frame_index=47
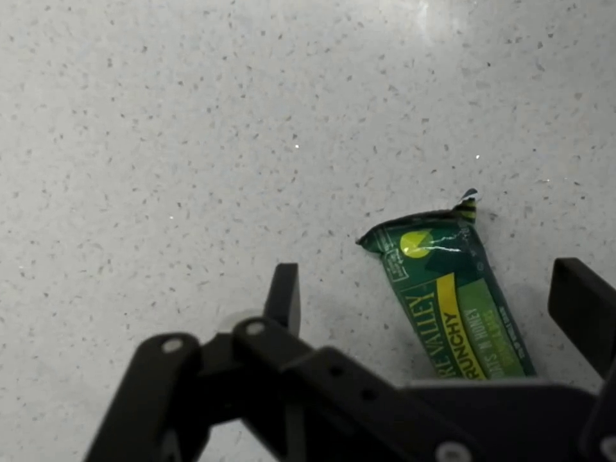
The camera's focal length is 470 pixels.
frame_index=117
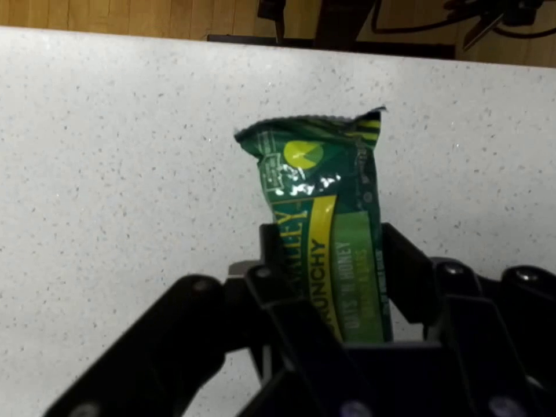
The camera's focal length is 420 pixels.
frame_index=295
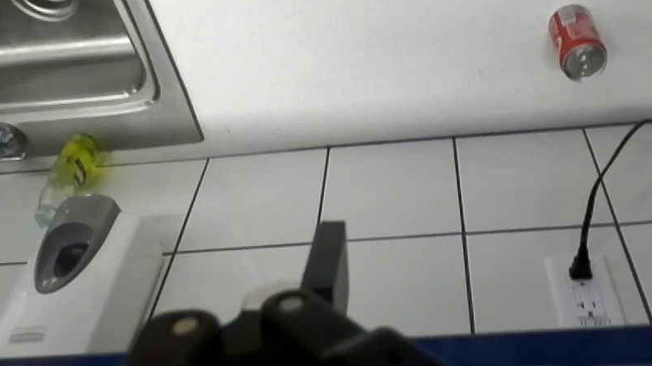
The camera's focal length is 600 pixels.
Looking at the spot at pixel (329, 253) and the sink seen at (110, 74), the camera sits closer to the spot at pixel (329, 253).
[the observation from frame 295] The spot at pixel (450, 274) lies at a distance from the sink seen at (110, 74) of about 63.4 cm.
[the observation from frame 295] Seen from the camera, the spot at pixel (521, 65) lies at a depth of 83.8 cm.
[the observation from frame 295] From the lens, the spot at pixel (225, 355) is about 11.0 cm away.
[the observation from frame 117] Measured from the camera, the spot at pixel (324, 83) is 30.0 cm away.
